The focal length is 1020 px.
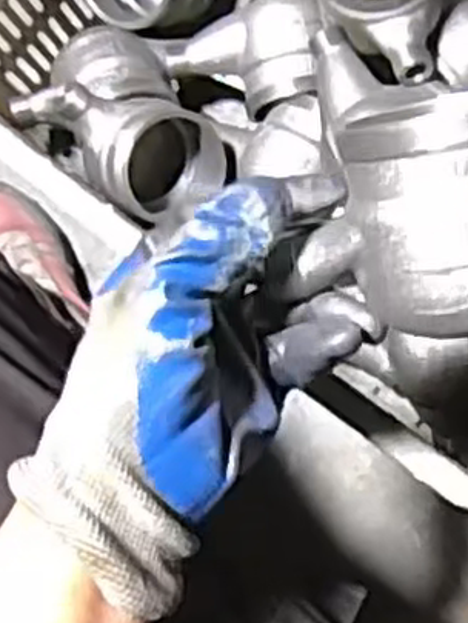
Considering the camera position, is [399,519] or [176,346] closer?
[176,346]

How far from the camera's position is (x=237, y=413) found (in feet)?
1.205

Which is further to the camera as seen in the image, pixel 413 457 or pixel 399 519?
pixel 399 519

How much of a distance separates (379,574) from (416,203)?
46.4 centimetres

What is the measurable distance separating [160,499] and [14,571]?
0.051 metres

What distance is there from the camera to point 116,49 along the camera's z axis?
2.411 feet

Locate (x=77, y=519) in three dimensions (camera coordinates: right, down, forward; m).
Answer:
(-0.049, 0.065, 0.324)

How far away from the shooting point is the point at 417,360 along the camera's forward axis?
0.652m

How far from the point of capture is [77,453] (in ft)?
1.097

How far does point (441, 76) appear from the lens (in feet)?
2.290

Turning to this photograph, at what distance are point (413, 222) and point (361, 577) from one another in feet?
1.517

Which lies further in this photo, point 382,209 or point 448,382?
point 448,382

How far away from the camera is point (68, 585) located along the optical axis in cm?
32.5

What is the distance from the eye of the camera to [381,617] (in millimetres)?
737

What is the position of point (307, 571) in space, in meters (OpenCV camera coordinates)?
(0.055, 0.194, 0.756)

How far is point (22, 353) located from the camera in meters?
0.388

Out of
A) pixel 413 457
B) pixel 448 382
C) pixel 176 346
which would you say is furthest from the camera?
pixel 448 382

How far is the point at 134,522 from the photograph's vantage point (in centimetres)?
33.4

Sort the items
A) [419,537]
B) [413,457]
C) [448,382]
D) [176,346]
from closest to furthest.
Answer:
[176,346], [413,457], [448,382], [419,537]

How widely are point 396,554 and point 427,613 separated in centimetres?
4.7

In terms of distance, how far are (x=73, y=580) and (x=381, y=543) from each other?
1.513 feet

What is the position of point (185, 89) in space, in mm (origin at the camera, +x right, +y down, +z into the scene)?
(-35, -162, 759)

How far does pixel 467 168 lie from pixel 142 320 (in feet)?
0.386
